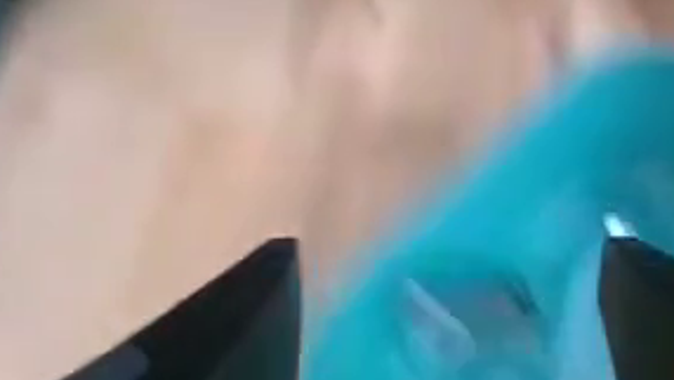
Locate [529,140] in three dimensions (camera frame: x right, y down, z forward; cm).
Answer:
(6.2, -1.6, 24.1)

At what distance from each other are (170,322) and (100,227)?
0.934ft

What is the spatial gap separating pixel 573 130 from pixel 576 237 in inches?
1.64

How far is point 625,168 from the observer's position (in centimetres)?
26.2

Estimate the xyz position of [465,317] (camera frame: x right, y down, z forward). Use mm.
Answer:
(45, 44, 266)

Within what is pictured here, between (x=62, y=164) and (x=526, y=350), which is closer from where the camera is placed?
(x=526, y=350)

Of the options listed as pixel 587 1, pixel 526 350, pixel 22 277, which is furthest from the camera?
pixel 22 277

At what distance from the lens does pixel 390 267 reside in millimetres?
240

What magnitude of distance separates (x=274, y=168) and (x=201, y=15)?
4.34 inches

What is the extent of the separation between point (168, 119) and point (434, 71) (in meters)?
0.129

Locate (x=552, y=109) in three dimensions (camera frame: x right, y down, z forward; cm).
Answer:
(6.9, -2.6, 23.9)

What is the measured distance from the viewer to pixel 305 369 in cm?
21.9

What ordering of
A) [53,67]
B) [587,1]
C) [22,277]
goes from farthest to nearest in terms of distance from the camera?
[53,67] → [22,277] → [587,1]

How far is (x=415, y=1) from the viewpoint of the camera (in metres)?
0.348

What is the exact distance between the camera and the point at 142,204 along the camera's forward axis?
34.8 centimetres

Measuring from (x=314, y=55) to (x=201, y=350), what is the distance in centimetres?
29.2

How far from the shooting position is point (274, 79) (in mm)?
356

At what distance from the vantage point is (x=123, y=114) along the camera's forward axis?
380mm

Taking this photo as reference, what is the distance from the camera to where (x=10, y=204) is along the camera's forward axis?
0.378m

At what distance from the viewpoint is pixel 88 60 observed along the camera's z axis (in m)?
0.409

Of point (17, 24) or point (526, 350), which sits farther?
point (17, 24)

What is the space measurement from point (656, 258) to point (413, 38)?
25.5cm

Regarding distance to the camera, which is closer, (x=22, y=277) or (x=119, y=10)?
(x=22, y=277)
